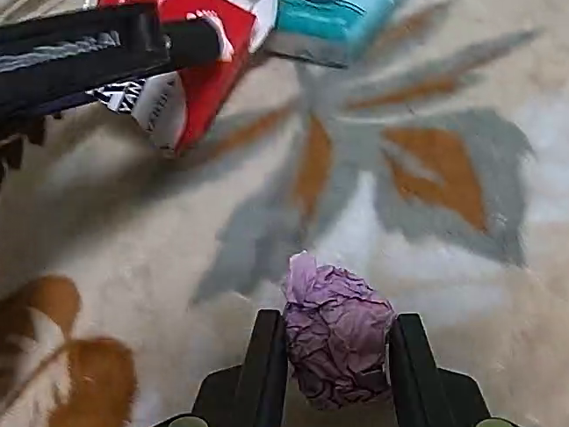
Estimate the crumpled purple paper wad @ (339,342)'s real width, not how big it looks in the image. The crumpled purple paper wad @ (339,342): about 2.2 centimetres.
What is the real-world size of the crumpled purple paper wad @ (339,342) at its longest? close to 3.1 centimetres
